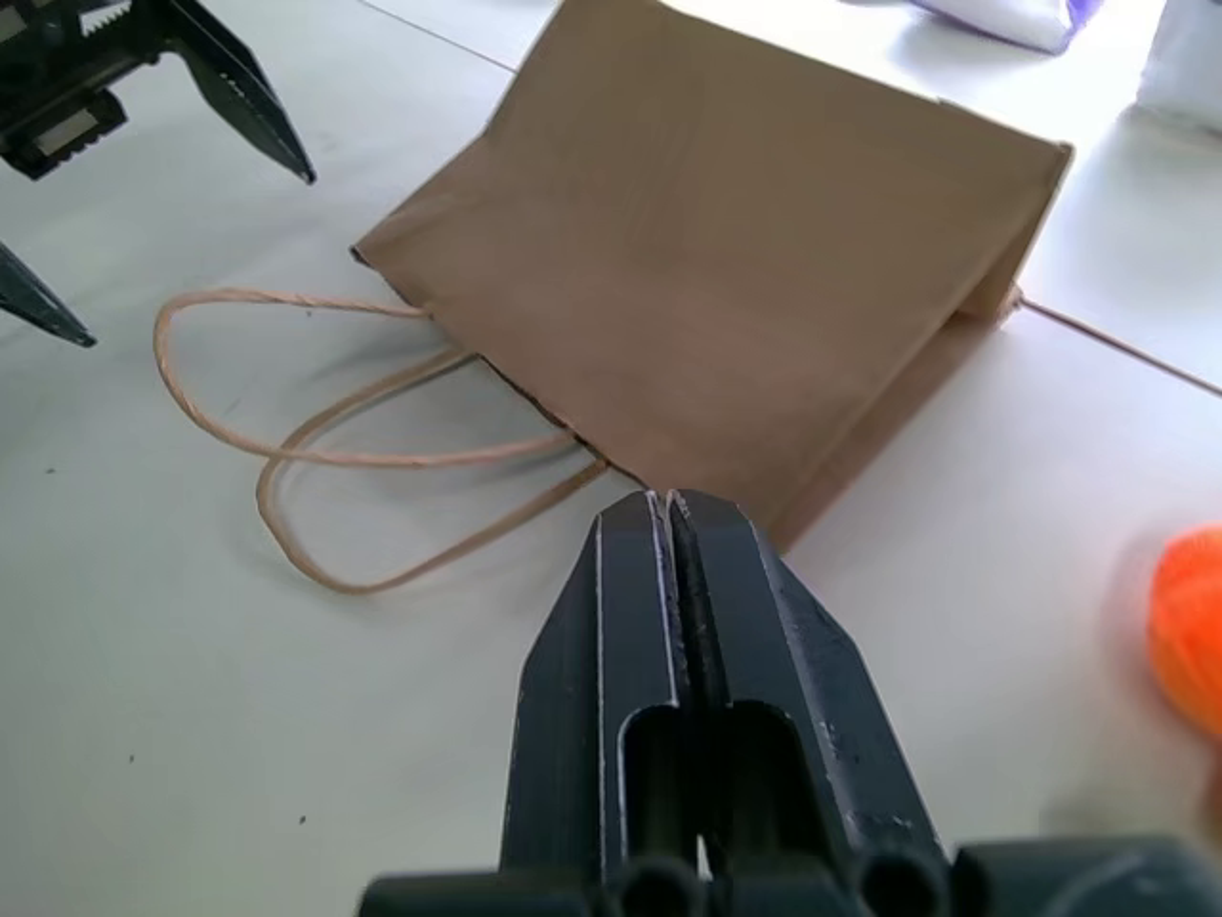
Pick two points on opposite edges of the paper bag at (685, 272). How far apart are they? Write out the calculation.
Actual span: about 14.2 cm
Edge pixels: (559, 423), (853, 75)
Span in the image = sqrt((853 - 559)^2 + (423 - 75)^2) = 456 px
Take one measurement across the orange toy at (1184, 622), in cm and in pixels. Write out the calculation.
Actual span: about 4.5 cm
Edge pixels: (1184, 535), (1184, 713)
Span in the image = 713 - 535 = 178 px
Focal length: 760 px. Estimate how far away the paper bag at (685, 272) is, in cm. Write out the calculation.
Depth = focal length * actual span / span in the image = 760 * 14.2 / 456 = 23.7 cm
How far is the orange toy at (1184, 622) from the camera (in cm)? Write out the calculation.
Depth = focal length * actual span / span in the image = 760 * 4.5 / 178 = 19.2 cm
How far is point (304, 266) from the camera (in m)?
0.319
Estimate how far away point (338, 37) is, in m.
0.473
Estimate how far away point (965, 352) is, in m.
0.265
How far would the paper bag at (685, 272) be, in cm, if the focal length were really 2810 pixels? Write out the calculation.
Depth = focal length * actual span / span in the image = 2810 * 14.2 / 456 = 87.5 cm
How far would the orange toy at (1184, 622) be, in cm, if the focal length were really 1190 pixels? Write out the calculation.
Depth = focal length * actual span / span in the image = 1190 * 4.5 / 178 = 30.1 cm
